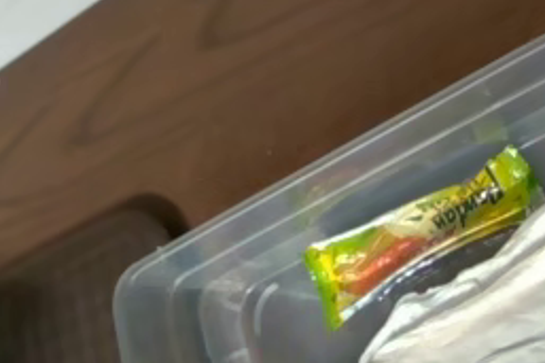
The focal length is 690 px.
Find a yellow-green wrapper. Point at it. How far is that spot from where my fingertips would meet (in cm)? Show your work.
Where the fingertips would meet: pixel (323, 334), depth ≈ 9.5 cm
Yellow-green wrapper: pixel (361, 257), depth ≈ 36.7 cm
Forward = object depth − fingertip depth = 36.7 − 9.5 = 27.2 cm
Right of the fingertips ≈ 2.0 cm
Down from the fingertips ≈ 5.9 cm
Total distance = √(forward² + right² + down²) = √(27.2² + 2.0² + 5.9²) = 27.9 cm
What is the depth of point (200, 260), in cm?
36.3
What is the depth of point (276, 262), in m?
0.403
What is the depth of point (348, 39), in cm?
45.2
